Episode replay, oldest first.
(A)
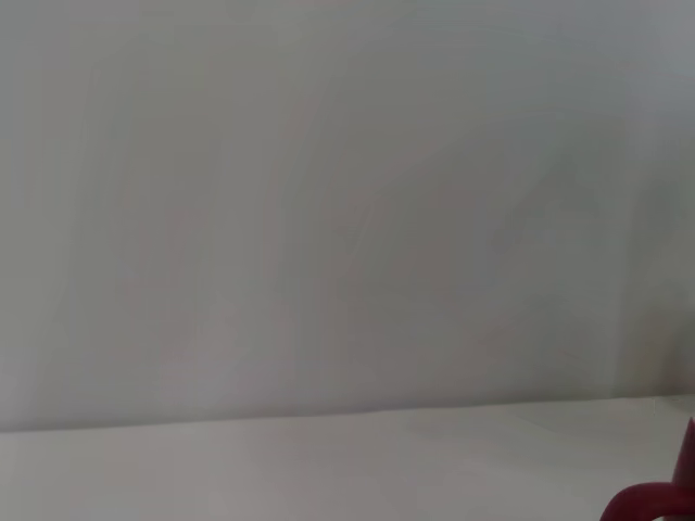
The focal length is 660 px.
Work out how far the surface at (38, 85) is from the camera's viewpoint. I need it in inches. 16.2 inches
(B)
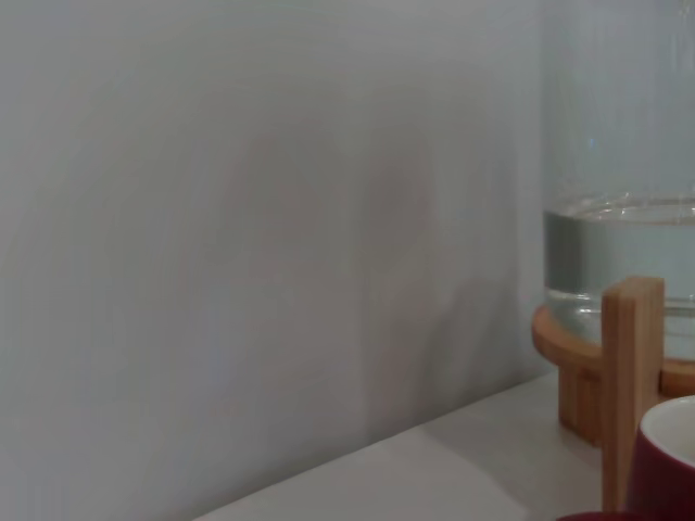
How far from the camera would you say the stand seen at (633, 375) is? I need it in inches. 10.8 inches
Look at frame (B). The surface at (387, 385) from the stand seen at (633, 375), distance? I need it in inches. 9.1 inches
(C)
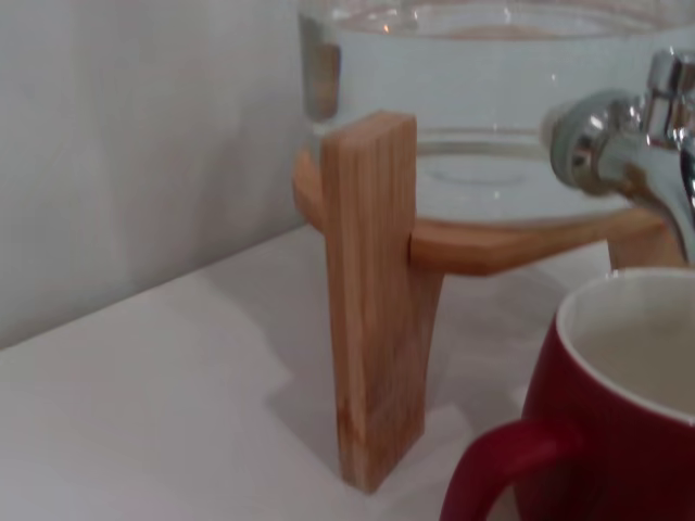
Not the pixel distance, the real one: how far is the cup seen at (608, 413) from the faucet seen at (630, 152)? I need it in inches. 3.0 inches
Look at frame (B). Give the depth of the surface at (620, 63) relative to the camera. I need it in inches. 20.1 inches
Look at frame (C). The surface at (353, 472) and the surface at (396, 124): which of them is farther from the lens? the surface at (353, 472)
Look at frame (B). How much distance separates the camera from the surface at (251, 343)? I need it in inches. 16.3 inches
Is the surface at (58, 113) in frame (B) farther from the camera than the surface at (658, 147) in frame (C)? yep
